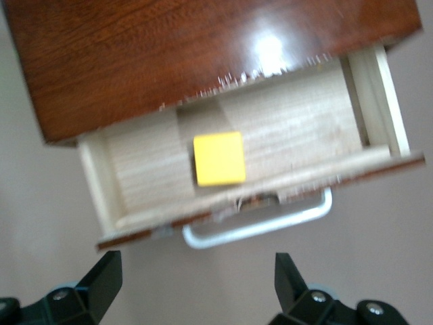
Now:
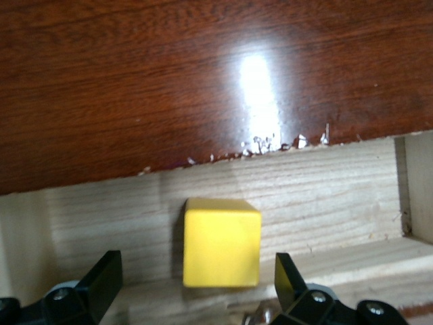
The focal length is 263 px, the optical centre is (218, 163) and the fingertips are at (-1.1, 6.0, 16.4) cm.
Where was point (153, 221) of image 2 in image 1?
[178, 158]
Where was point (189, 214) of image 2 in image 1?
[196, 140]
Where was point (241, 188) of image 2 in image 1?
[234, 127]
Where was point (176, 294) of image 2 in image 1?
[197, 198]
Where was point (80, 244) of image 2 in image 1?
[135, 178]
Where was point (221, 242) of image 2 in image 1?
[218, 154]
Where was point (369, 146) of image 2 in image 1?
[324, 82]
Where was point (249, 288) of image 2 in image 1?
[242, 184]
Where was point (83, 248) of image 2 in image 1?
[137, 181]
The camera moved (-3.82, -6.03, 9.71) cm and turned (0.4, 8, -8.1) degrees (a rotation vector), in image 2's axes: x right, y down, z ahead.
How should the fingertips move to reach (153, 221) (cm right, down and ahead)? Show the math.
Match in image 1: (178, 158)
Lens distortion: small
Corrected for the turn = (178, 158) rotated by (-0.4, -8, 8.1) degrees = (141, 151)
Shift in y = 151 - 221 = -70 px
Pixels from centre = 151 - 163 = -12 px
Depth = (focal length × move down - pixels from centre × move ahead) / shift = (263 × (-6.03) - (-12) × 9.71) / (-70) = (-1585.89 - (-116.52)) / (-70) = -1469.37 / (-70) = 21.0 cm
Right of the camera = (x - centre x) × depth / focal length = (153 - 218) × 21.0 / 263 = -5.2 cm
Down from the camera = (y - centre y) × depth / focal length = (221 - 163) × 21.0 / 263 = 4.6 cm
From the fingertips = (right, down, depth) - fingertips = (-5.2, 4.6, 21.0) - (-1.1, 6.0, 16.4) = (-4.1, -1.4, 4.6) cm
Would closing now pinch that exact spot? no
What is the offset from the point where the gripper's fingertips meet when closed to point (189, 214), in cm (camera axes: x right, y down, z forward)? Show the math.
Match in image 1: (196, 140)
Lens distortion: small
Corrected for the turn = (196, 140) rotated by (-0.4, -8, 8.1) degrees = (162, 136)
Shift in y = 136 - 214 = -78 px
Pixels from centre = 136 - 163 = -27 px
Depth = (focal length × move down - pixels from centre × move ahead) / shift = (263 × (-6.03) - (-27) × 9.71) / (-78) = (-1585.89 - (-262.17)) / (-78) = -1323.72 / (-78) = 17.0 cm
Right of the camera = (x - centre x) × depth / focal length = (189 - 218) × 17.0 / 263 = -1.9 cm
Down from the camera = (y - centre y) × depth / focal length = (214 - 163) × 17.0 / 263 = 3.3 cm
From the fingertips = (right, down, depth) - fingertips = (-1.9, 3.3, 17.0) - (-1.1, 6.0, 16.4) = (-0.8, -2.7, 0.6) cm
Would closing now pinch that exact spot? no
